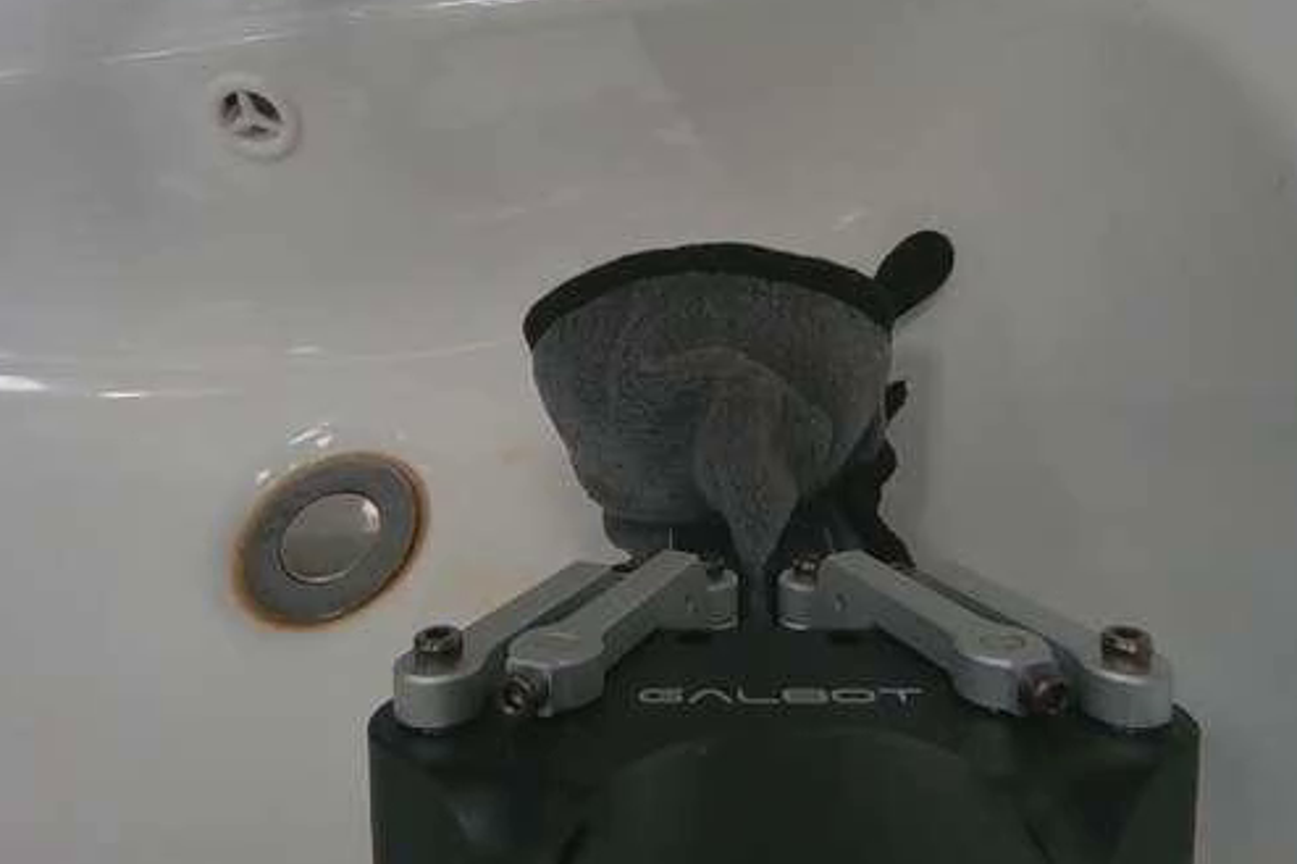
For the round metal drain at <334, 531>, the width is 6.1 cm.
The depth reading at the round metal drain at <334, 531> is 33.4 cm.
